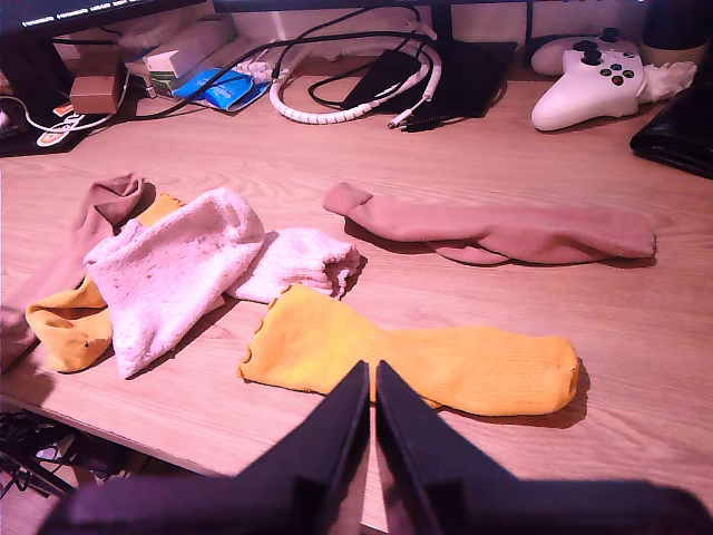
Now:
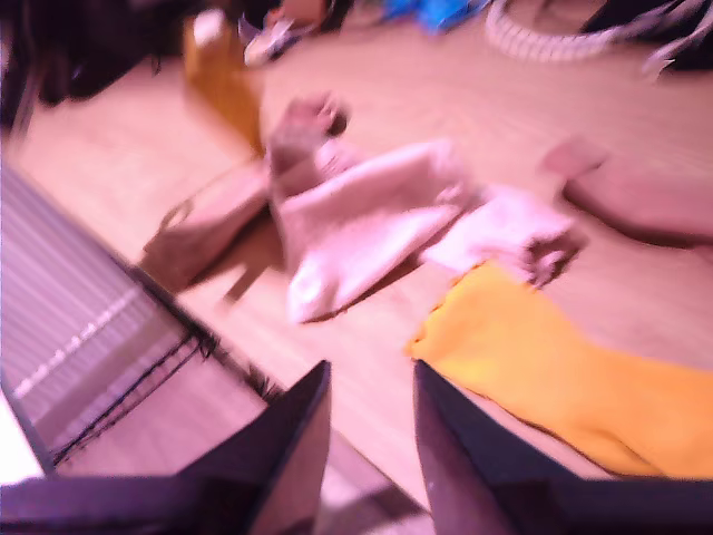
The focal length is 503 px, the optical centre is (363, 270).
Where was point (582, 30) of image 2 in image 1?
[340, 108]
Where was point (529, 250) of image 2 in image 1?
[323, 272]
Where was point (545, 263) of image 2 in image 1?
[338, 280]
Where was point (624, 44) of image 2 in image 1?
[372, 115]
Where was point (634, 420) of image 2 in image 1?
[410, 369]
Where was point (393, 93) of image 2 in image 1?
[194, 168]
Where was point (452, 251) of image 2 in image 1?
[262, 285]
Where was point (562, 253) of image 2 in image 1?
[348, 271]
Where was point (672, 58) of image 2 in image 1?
[406, 124]
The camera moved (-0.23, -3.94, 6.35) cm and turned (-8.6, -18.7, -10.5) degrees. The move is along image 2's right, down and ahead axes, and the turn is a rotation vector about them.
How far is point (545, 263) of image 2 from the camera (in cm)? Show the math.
Same point in image 1: (338, 280)
Lens distortion: small
Without the rotation = (338, 280) rotated by (8.6, 18.7, 10.5) degrees = (511, 213)
Shift in y = 213 - 263 = -50 px
Pixels from centre = 213 - 270 = -57 px
Depth = (focal length × move down - pixels from centre × move ahead) / shift = (503 × (-3.94) - (-57) × 6.35) / (-50) = (-1981.82 - (-361.95)) / (-50) = -1619.87 / (-50) = 32.4 cm
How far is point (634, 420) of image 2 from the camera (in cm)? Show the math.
Same point in image 1: (410, 369)
Lens distortion: small
Without the rotation = (410, 369) rotated by (8.6, 18.7, 10.5) degrees = (570, 320)
Shift in y = 320 - 420 = -100 px
Pixels from centre = 320 - 270 = 50 px
Depth = (focal length × move down - pixels from centre × move ahead) / shift = (503 × (-3.94) - 50 × 6.35) / (-100) = (-1981.82 - 317.5) / (-100) = -2299.32 / (-100) = 23.0 cm
